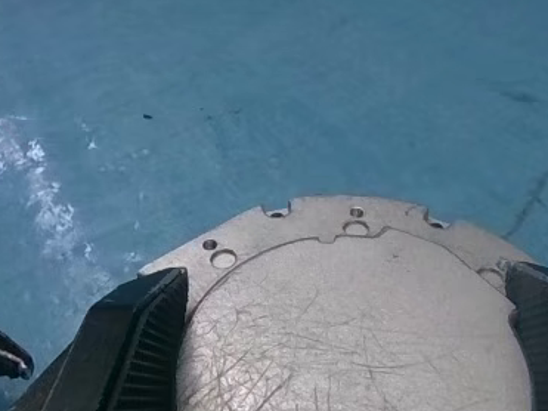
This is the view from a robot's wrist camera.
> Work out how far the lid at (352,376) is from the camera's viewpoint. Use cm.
The camera is 9.0 centimetres from the lid at (352,376).
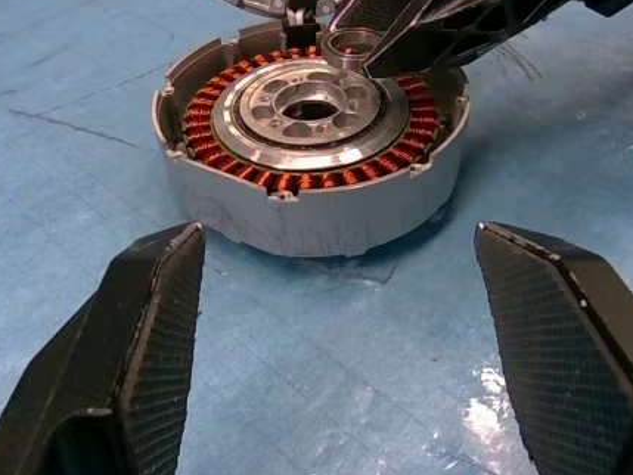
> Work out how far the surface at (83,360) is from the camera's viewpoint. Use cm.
The camera is 6.6 centimetres from the surface at (83,360).
